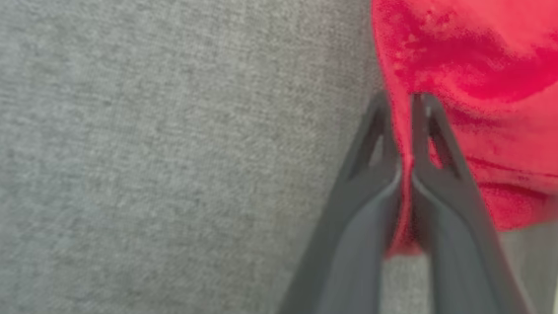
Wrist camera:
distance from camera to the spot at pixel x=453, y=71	11 centimetres
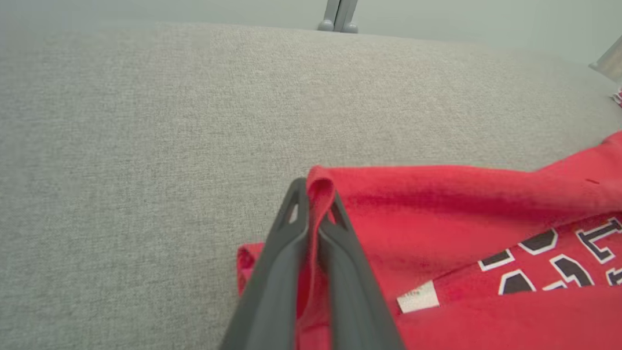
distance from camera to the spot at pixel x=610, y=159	28 centimetres
